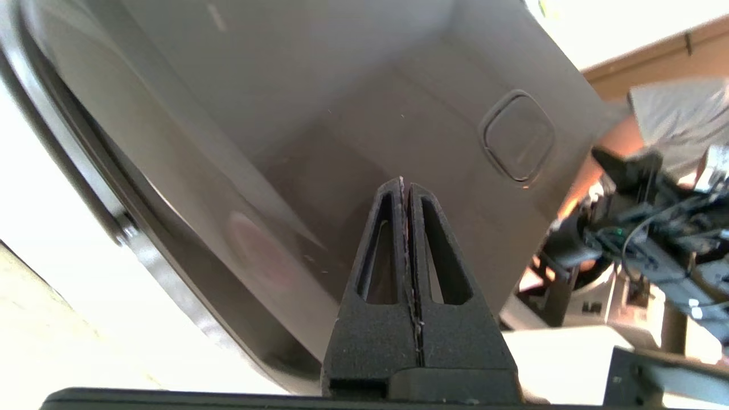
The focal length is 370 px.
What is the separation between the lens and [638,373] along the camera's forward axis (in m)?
0.349

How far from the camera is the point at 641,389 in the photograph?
33.9 cm
